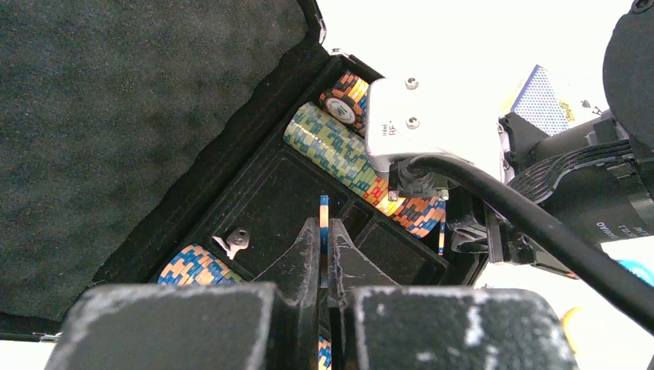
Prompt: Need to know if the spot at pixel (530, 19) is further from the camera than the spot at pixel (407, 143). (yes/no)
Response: Yes

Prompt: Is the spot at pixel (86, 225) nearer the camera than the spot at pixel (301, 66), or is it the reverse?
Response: The spot at pixel (86, 225) is closest.

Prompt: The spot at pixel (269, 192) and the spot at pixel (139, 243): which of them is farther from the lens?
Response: The spot at pixel (269, 192) is the more distant one.

